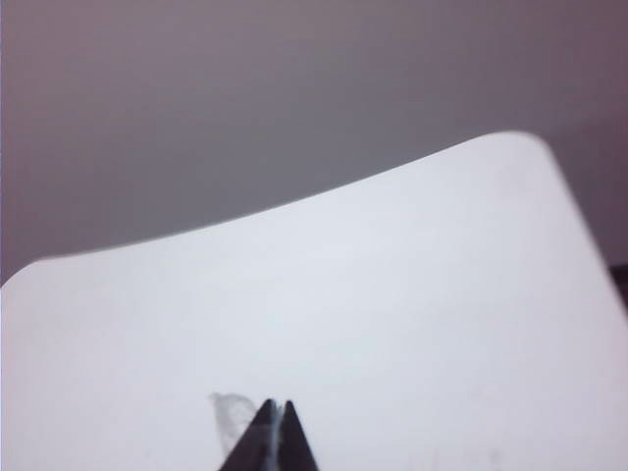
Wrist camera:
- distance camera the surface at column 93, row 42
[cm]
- Around 73.5 cm
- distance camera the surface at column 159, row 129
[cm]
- Around 84.5 cm
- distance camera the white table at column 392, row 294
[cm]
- Around 34.9 cm
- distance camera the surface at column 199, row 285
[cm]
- Around 46.0 cm
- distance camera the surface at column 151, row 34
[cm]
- Around 71.1 cm
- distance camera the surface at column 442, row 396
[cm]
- Around 27.6 cm
